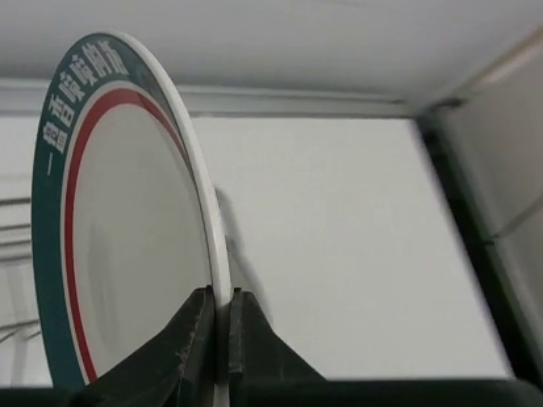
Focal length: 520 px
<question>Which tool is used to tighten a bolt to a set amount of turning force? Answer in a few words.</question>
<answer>A torque wrench</answer>
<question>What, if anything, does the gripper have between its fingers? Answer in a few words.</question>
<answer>The edge of a plate</answer>
<question>I'd like the distance from the camera to point 247,310. Answer in a sentence.</question>
<answer>The z-distance from the camera to point 247,310 is 117mm.</answer>
<question>What depth would a depth sensor at the camera report for the green-rimmed plate at 132,235? Answer in a sentence.</question>
<answer>From the lens, the green-rimmed plate at 132,235 is about 196mm away.</answer>
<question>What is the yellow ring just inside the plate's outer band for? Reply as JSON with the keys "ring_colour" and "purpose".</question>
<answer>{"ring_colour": "red, not yellow", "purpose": "it looks decorative"}</answer>
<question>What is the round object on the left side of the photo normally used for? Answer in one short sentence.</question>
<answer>It is normally used for serving or holding food.</answer>
